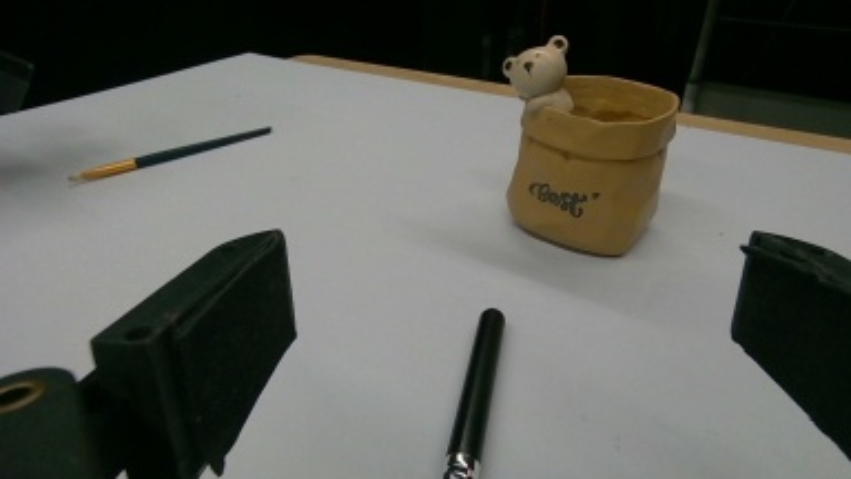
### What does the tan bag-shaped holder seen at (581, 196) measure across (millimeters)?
About 71 mm, judging by the image.

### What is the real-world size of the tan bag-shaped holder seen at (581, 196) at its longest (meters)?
0.102 m.

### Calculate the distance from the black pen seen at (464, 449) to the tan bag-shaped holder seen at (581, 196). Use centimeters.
13.4 cm

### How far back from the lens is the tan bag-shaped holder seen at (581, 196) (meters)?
That's 0.240 m.

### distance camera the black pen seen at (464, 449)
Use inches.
Maybe 6.1 in.

